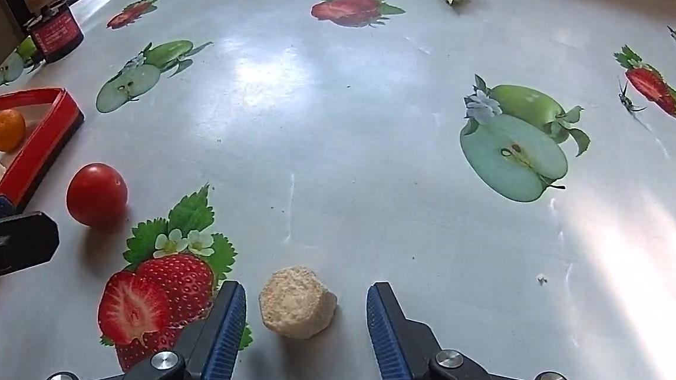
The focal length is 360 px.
- If the image were rotated 180 degrees, which side of the printed strawberry @ (160, 293) would the beige chunk be on, right or left?
[A] right
[B] left
- B
- Which should a helper touch first if told to work through the objects from left to right in this photo, the printed strawberry @ (160, 293) or the beige chunk?
[A] the beige chunk
[B] the printed strawberry
- B
